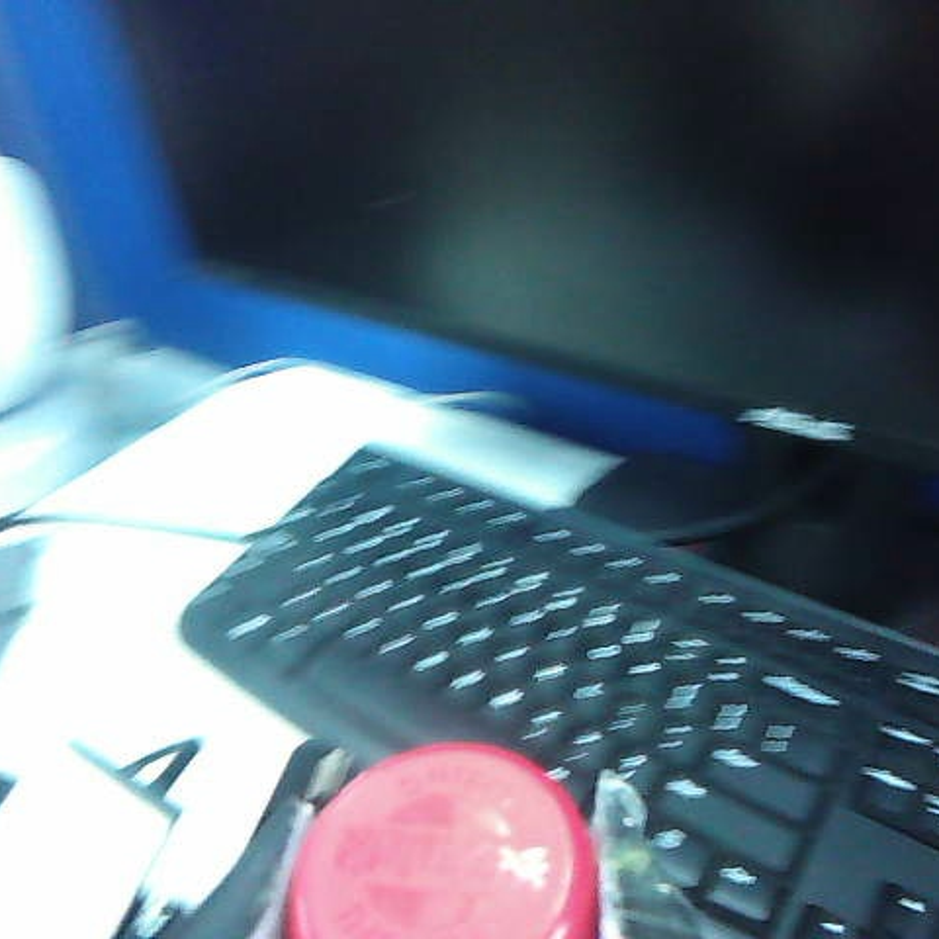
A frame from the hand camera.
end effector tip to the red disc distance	8 millimeters
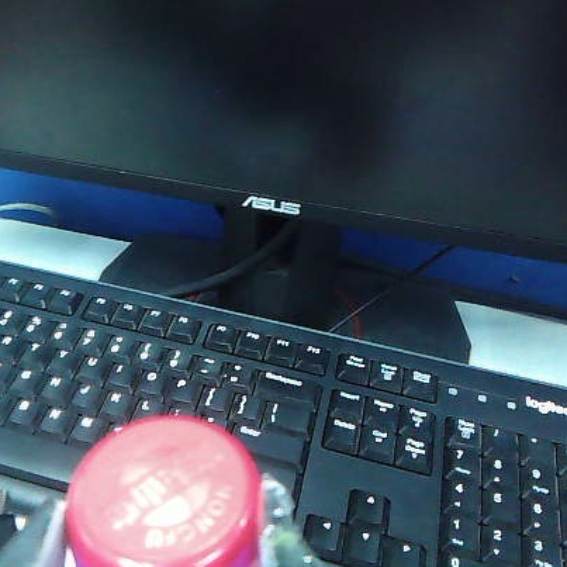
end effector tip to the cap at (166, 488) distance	3 millimeters
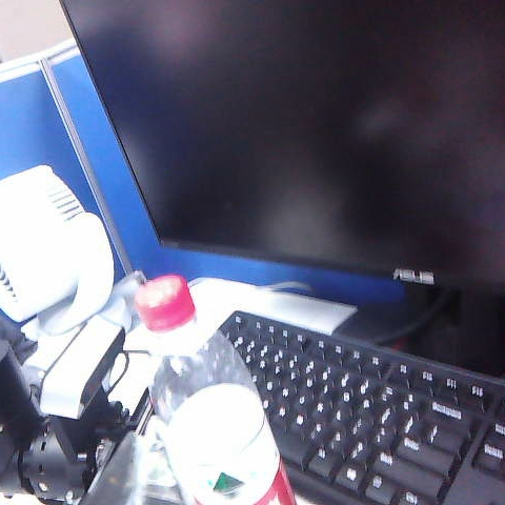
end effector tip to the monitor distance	318 millimeters
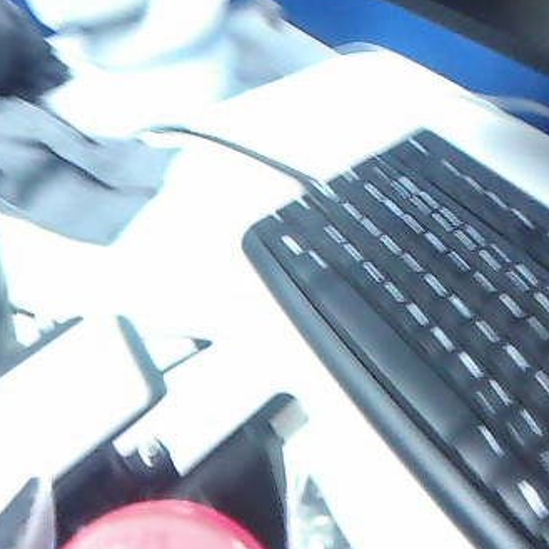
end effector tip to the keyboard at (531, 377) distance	294 millimeters
